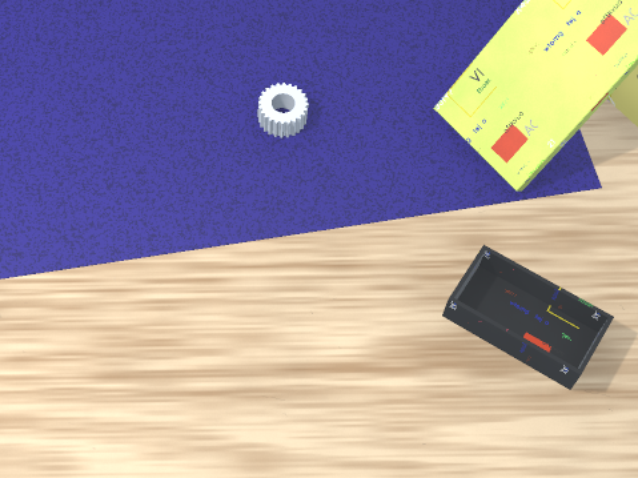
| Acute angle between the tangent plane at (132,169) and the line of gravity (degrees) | 90° |
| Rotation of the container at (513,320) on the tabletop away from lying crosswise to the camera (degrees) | 32° |
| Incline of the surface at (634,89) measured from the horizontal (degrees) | 90° |
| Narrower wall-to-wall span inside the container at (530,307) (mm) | 38mm |
